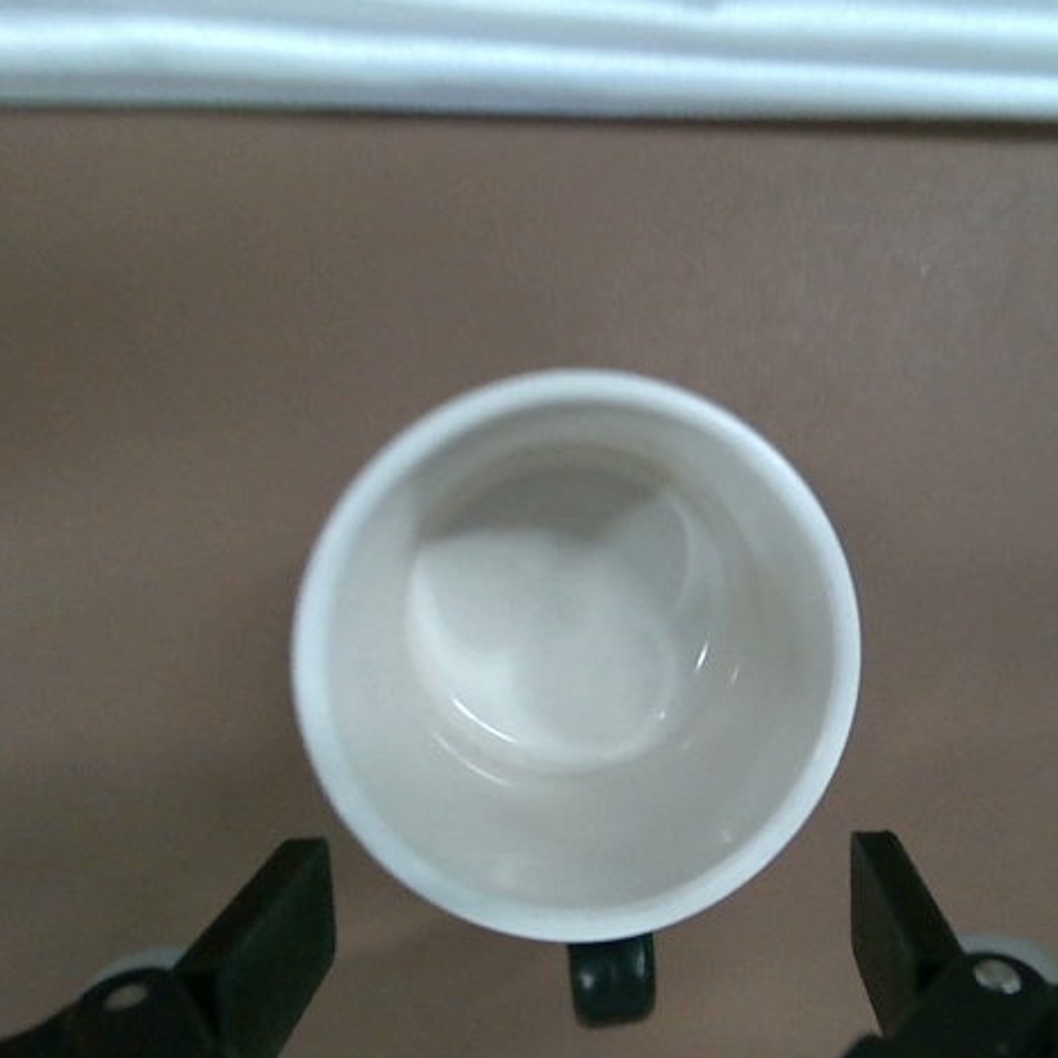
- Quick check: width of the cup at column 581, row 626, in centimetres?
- 13.2 centimetres
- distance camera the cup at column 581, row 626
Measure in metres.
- 0.226 metres
